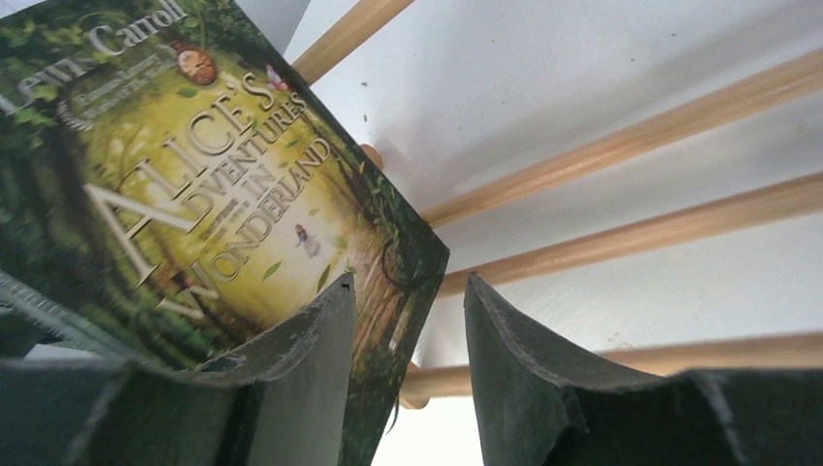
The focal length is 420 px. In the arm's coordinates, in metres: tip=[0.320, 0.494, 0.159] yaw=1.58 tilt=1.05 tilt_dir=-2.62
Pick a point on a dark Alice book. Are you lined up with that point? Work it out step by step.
Dark Alice book: at (198, 199)
Going straight down, the gripper lands at: (539, 259)
Error right in the image ~ -0.081 m
Error up in the image ~ 0.030 m
Image right, in the arm's axes = (cos(yaw), sin(yaw)) = (cos(1.58), sin(1.58)) = (-0.009, 1.000)
Image up, in the arm's axes = (-sin(yaw), cos(yaw)) = (-1.000, -0.009)
Move = error right * image right + error up * image up = -0.081 * (-0.009, 1.000) + 0.030 * (-1.000, -0.009) = (-0.029, -0.081) m
Goal = tip + move = (0.320, 0.494) + (-0.029, -0.081) = (0.291, 0.413) m
Distance to move = sqrt((-0.029)**2 + (-0.081)**2) = 0.086 m
Lined up (within 0.02 m)? 0.086 >= 0.02, so no
